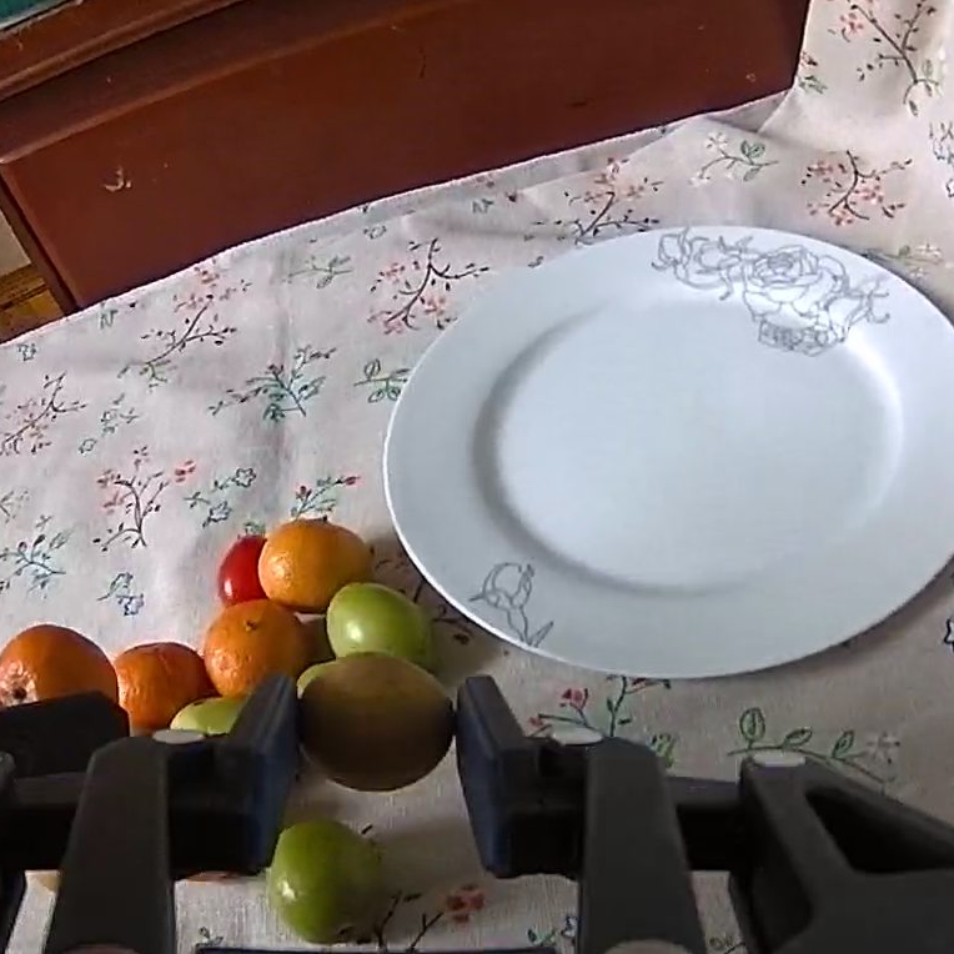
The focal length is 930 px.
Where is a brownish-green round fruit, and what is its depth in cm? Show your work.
Location: (375, 711)
Opposite edges: (376, 653), (376, 791)
Apparent size = 791 - 653 = 138 px
Actual size ≈ 2.1 cm
Depth = focal length · actual size / apparent size = 930 · 2.1 / 138 = 14.2 cm
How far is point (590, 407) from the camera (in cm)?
31.5
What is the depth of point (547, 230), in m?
0.402
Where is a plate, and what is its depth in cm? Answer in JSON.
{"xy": [673, 452], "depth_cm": 29.0}
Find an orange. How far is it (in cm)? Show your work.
Location: (312, 560)
Opposite edges: (259, 566), (371, 566)
Apparent size = 371 - 259 = 112 px
Actual size ≈ 3.5 cm
Depth = focal length · actual size / apparent size = 930 · 3.5 / 112 = 29.1 cm
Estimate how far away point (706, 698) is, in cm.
22.9
